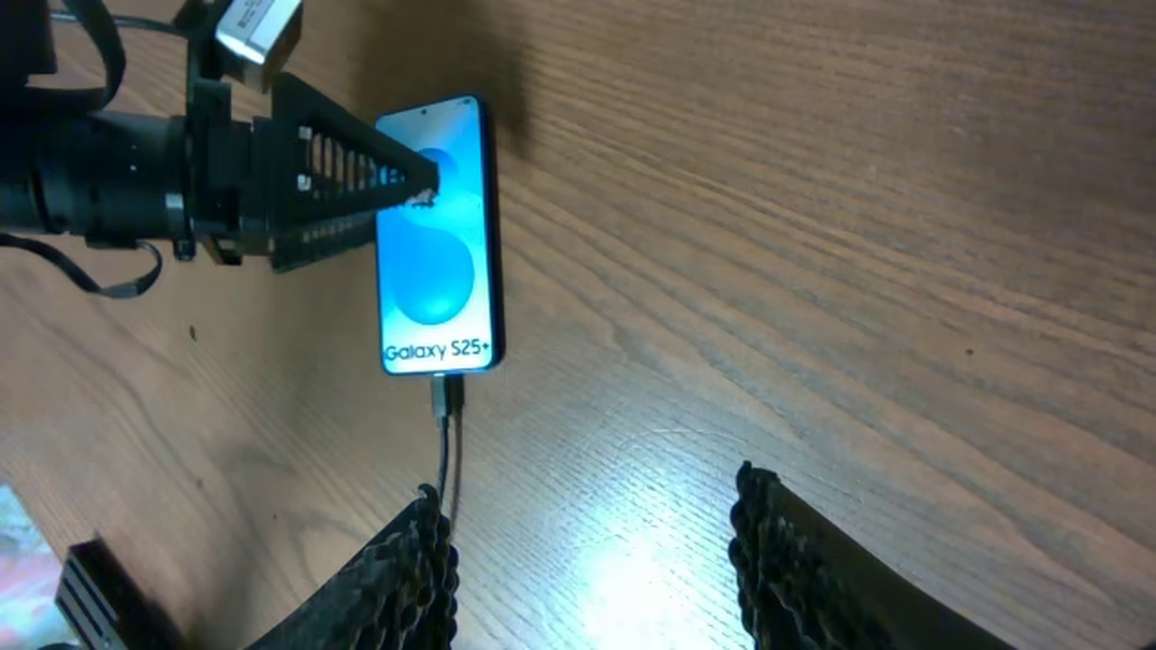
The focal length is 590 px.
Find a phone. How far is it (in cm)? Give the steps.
Position in the image: (439, 242)
Edge pixels: (430, 105), (444, 372)
Size in pixels = sqrt((444 - 430)^2 + (372 - 105)^2) = 267 px
Physical size ≈ 15.6 cm
Depth = focal length * physical size / size in pixels = 590 * 15.6 / 267 = 34.5 cm
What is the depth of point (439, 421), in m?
0.342
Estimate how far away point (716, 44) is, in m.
0.272
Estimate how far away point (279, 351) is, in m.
0.420
